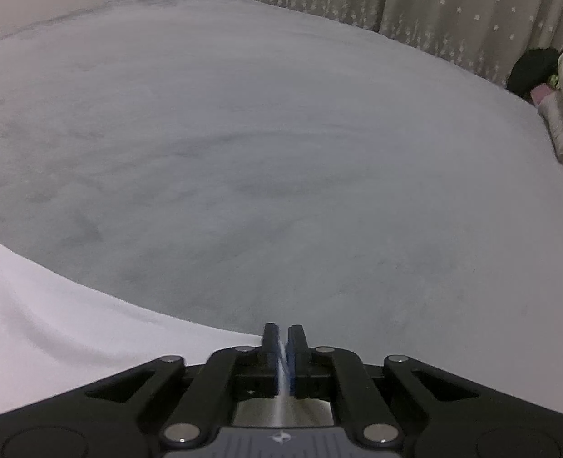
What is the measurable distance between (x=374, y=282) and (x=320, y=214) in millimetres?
62

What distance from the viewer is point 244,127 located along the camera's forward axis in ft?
0.986

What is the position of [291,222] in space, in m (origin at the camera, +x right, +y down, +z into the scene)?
(0.007, -0.004, 0.217)

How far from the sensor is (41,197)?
19.6 cm

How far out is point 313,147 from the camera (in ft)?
0.962

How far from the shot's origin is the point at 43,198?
195 mm

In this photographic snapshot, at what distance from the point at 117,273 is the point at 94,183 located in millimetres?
88

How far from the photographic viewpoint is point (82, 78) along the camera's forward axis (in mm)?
360

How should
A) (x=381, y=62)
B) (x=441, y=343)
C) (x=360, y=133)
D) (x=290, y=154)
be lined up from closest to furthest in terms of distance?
(x=441, y=343) < (x=290, y=154) < (x=360, y=133) < (x=381, y=62)

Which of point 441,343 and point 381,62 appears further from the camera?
point 381,62

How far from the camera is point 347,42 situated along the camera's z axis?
71.7cm

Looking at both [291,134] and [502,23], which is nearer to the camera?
[291,134]

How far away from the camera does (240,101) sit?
1.123 ft

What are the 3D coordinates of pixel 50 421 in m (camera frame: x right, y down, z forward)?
(-0.048, 0.039, 0.049)

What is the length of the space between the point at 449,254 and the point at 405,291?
60 mm

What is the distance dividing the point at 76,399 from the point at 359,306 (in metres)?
0.148

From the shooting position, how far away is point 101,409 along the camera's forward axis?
5.8 centimetres

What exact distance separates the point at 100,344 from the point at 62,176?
148mm

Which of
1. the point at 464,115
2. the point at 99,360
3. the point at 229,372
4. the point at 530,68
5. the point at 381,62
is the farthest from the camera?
the point at 530,68

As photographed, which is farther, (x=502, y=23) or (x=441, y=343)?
(x=502, y=23)

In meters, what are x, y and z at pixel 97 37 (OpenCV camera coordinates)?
(-0.368, -0.395, 0.531)

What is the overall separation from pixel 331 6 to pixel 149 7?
4.767ft

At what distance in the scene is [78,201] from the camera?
0.199m
